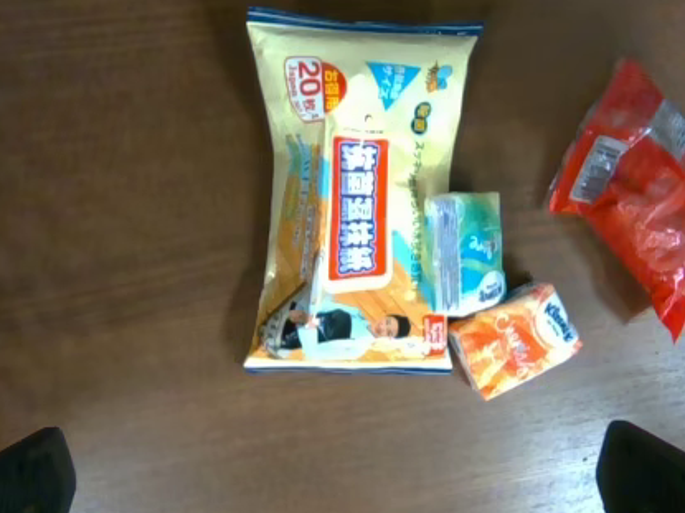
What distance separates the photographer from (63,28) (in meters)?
0.333

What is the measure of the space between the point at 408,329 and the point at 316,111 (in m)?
0.145

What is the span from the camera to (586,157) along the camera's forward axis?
35.3cm

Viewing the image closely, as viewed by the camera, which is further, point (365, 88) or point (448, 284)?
point (448, 284)

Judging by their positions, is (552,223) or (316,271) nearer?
(316,271)

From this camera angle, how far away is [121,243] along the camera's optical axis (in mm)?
345

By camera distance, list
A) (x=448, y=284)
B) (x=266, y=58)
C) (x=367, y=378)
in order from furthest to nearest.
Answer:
(x=367, y=378) → (x=448, y=284) → (x=266, y=58)

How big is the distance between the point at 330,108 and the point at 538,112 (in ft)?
0.513

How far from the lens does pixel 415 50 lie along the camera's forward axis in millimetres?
307

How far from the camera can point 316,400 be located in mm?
366

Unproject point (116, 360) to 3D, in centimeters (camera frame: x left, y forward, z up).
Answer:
(14.9, 35.0, -6.9)

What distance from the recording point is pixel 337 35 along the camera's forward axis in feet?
0.984

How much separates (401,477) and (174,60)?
320 mm

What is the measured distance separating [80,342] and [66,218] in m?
0.081

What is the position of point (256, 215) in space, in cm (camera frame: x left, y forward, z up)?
(5.6, 35.3, 2.7)

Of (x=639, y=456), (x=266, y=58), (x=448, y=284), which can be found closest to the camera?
(x=639, y=456)

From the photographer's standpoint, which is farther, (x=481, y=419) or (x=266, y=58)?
(x=481, y=419)

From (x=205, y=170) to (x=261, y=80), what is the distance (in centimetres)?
7.4

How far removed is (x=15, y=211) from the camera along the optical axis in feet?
1.107

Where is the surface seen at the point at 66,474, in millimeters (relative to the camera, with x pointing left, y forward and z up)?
(49, 93, -39)

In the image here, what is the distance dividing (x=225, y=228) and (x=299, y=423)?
0.464 feet

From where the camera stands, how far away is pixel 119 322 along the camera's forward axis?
1.144ft

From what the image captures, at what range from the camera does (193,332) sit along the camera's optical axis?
1.162 feet
